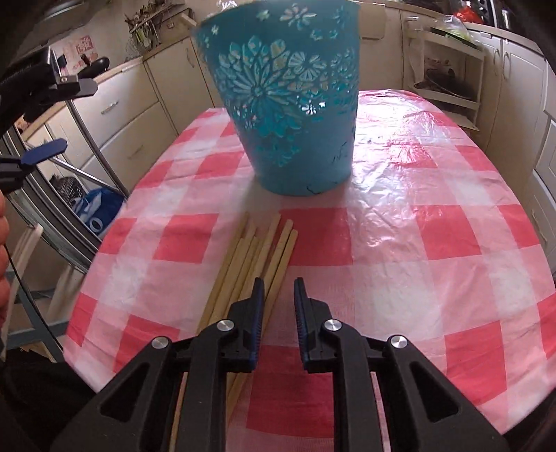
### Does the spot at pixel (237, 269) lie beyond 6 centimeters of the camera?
yes

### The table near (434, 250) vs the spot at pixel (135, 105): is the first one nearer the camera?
yes

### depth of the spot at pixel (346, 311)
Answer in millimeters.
about 119 millimeters

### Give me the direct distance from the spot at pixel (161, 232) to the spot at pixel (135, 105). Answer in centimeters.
about 128.7 centimeters

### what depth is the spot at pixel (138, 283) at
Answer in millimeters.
about 156 millimeters

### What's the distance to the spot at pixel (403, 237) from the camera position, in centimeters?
about 14.1 centimeters

